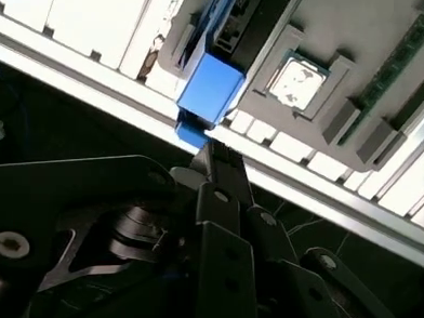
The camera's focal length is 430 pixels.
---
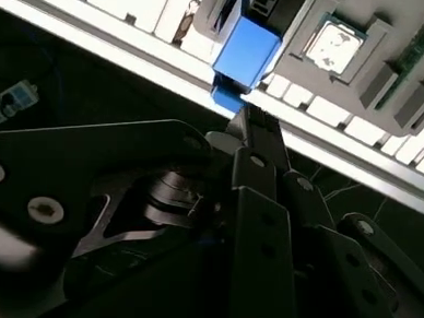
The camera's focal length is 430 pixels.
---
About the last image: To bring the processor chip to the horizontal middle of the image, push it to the left.
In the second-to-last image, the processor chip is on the right.
